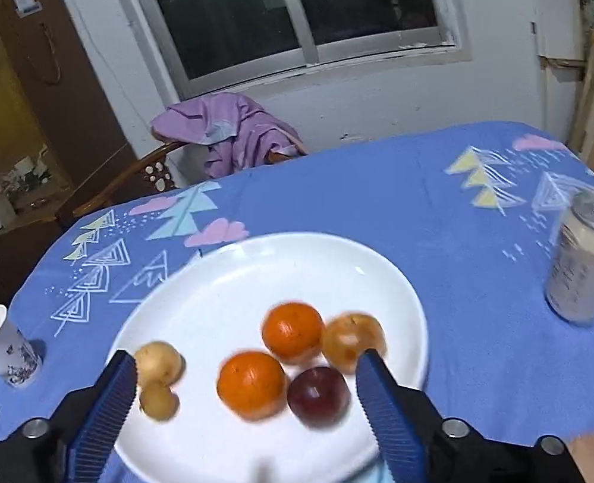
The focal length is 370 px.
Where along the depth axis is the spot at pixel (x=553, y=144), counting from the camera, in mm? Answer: 421 millimetres
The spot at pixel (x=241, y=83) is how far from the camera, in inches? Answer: 53.5 inches
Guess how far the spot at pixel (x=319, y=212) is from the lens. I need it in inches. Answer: 17.2 inches
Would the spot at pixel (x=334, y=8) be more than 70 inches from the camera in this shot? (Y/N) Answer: N
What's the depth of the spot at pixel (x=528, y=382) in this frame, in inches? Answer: 8.2 inches
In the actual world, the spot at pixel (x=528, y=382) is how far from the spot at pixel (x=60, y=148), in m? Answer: 1.315 metres
